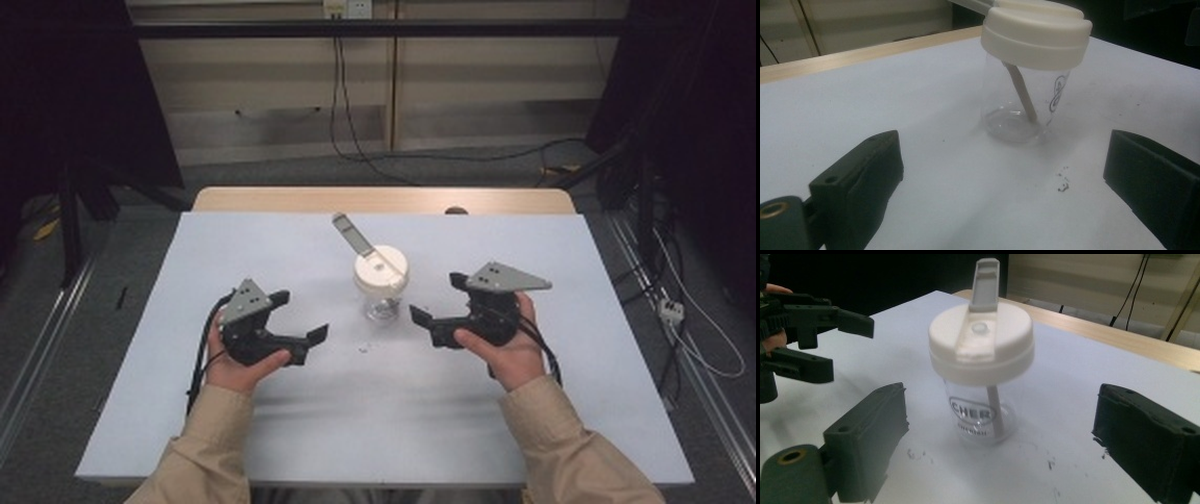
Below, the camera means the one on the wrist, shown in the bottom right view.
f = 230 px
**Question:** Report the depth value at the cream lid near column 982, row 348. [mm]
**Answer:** Around 142 millimetres

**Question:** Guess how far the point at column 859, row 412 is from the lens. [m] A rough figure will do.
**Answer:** Around 0.07 metres

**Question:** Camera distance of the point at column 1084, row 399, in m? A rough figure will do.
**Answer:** Around 0.25 metres

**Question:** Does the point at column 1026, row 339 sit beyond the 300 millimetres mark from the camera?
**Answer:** No

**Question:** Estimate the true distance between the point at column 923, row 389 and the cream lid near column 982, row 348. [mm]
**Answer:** Around 166 millimetres

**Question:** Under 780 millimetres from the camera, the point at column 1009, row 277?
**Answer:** No

